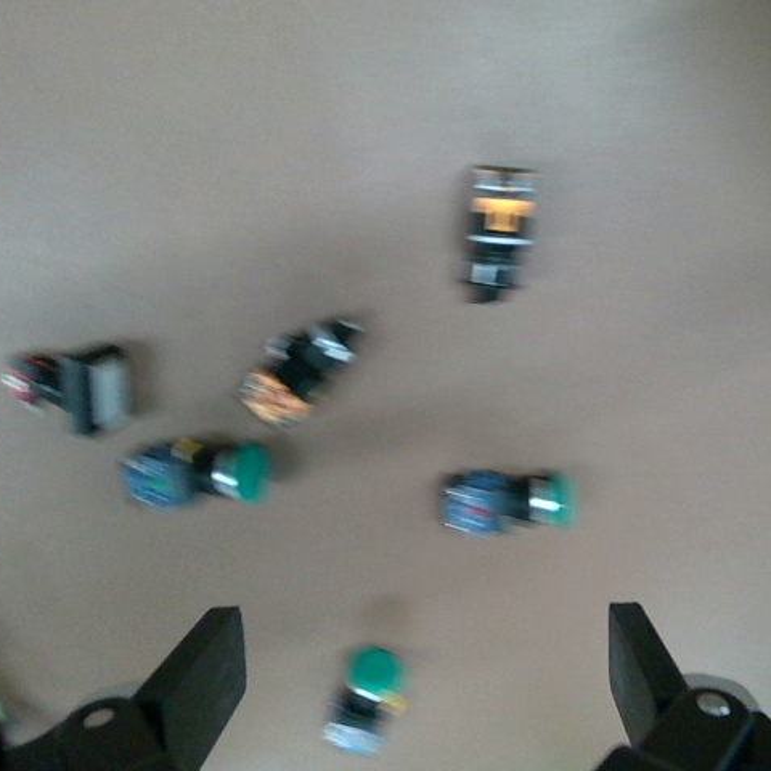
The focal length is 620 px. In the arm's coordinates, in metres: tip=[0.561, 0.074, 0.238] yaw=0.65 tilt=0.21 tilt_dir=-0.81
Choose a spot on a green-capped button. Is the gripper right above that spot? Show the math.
Green-capped button: pixel (368, 691)
Going straight down, the gripper lands at: (436, 358)
Gap right in the picture ~ -0.055 m
Gap up in the picture ~ -0.236 m
Picture right, in the arm's axes = (cos(yaw), sin(yaw)) = (cos(0.65), sin(0.65)) = (0.796, 0.605)
Picture up, in the arm's axes = (-sin(yaw), cos(yaw)) = (-0.605, 0.796)
Move = gap right * picture right + gap up * picture up = -0.055 * (0.796, 0.605) + (-0.236) * (-0.605, 0.796) = (0.099, -0.221) m
Goal = tip + move = (0.561, 0.074) + (0.099, -0.221) = (0.660, -0.147) m
Distance to move = sqrt(0.099**2 + (-0.221)**2) = 0.242 m
Lined up (within 0.02 m)? 0.242 >= 0.02, so no
